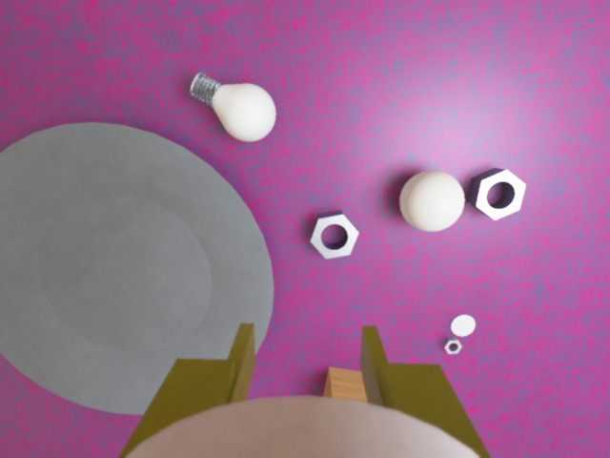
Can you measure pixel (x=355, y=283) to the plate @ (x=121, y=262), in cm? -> 19.3 cm
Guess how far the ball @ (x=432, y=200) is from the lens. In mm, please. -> 231 mm
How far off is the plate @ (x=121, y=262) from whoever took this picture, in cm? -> 28.5 cm
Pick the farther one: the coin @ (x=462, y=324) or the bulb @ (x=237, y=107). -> the coin
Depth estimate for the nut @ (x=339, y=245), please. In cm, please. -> 27.4 cm
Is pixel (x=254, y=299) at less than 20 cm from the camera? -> no
